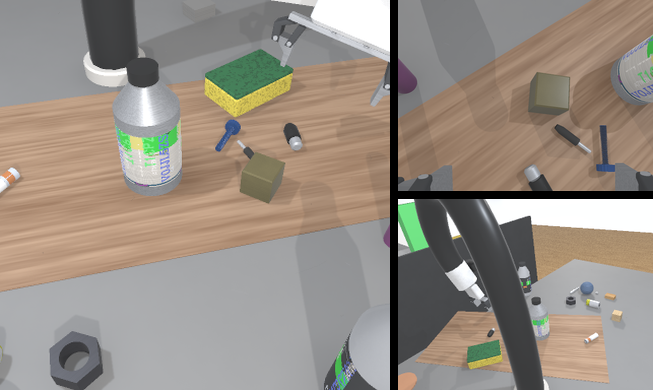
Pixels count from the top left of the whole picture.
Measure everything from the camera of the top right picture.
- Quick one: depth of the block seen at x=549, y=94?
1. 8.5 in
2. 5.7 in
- 1
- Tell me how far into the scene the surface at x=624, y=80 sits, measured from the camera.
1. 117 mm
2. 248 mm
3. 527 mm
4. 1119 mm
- 2
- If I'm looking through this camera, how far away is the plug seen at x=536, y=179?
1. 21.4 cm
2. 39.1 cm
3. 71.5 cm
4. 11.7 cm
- 1
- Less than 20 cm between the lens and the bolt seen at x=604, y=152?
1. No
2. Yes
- 1
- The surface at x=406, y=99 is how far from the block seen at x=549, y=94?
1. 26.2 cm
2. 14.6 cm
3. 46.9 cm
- 2
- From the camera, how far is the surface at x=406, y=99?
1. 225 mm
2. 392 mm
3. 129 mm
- 1
